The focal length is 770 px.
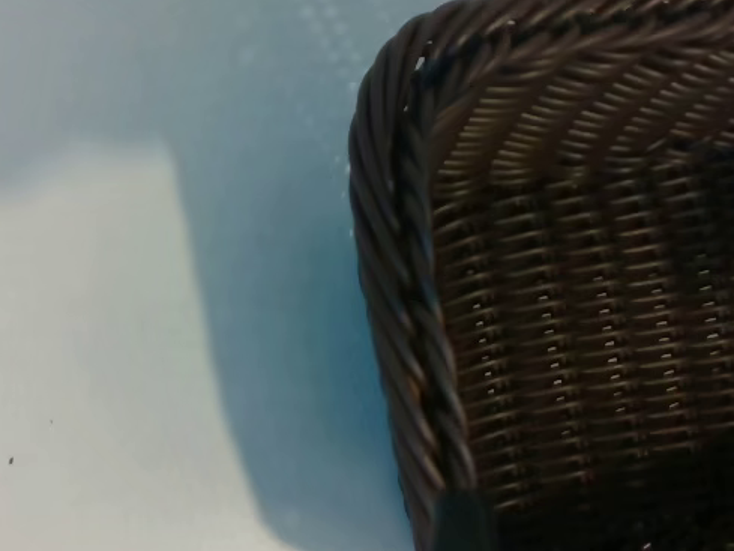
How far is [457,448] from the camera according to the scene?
0.171 m

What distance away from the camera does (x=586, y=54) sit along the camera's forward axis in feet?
0.635

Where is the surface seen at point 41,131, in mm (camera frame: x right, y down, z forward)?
(-97, -43, 231)

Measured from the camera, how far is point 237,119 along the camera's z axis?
0.828 feet

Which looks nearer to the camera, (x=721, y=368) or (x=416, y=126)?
(x=416, y=126)

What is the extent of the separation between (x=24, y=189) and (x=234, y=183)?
0.205 feet

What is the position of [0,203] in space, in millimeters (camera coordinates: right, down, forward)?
(-107, -21, 227)

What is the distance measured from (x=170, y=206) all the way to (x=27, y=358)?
62 mm

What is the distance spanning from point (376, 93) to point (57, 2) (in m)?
0.120

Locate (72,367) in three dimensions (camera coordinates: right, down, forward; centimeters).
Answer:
(-8.8, 2.8, 23.3)

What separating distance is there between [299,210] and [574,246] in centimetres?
9.5

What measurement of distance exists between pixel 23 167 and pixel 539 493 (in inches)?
7.75

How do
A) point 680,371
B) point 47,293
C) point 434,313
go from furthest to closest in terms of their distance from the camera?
point 680,371 → point 47,293 → point 434,313

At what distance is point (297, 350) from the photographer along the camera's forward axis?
0.846ft

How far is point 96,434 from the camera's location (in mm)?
235

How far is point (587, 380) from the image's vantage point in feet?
0.895

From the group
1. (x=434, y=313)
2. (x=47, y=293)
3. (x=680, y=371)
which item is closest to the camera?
(x=434, y=313)

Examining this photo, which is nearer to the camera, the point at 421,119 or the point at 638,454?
the point at 421,119

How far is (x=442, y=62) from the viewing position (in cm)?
17.7

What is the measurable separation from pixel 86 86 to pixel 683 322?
21.8 centimetres

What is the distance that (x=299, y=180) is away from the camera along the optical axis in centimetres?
25.9

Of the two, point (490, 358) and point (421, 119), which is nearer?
point (421, 119)

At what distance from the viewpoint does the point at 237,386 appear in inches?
9.87
